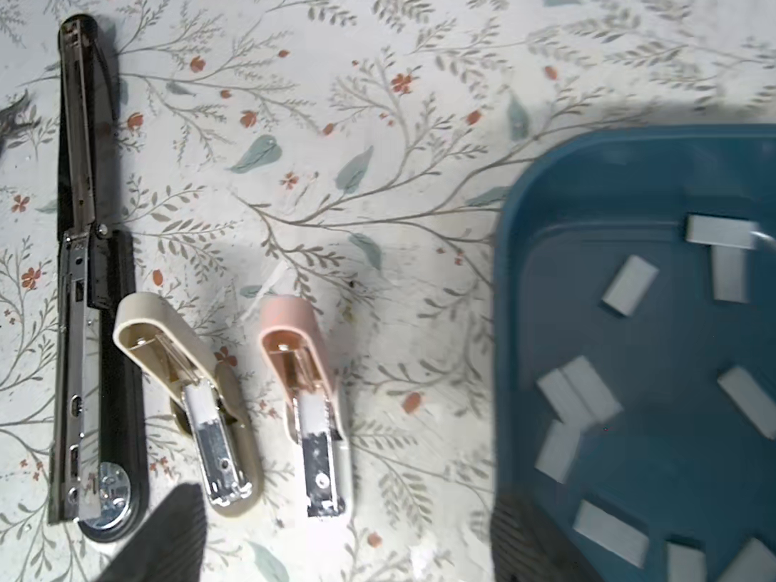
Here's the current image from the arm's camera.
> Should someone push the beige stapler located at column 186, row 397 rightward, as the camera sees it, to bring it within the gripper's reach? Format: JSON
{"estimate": "yes"}
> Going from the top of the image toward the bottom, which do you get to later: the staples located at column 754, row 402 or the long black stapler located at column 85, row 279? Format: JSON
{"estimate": "the staples"}
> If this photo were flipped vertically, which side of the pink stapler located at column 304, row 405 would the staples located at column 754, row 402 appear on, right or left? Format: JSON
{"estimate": "right"}
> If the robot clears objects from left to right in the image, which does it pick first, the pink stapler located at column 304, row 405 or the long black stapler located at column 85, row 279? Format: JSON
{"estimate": "the long black stapler"}
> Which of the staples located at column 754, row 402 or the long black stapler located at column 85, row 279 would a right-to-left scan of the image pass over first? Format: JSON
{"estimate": "the staples"}
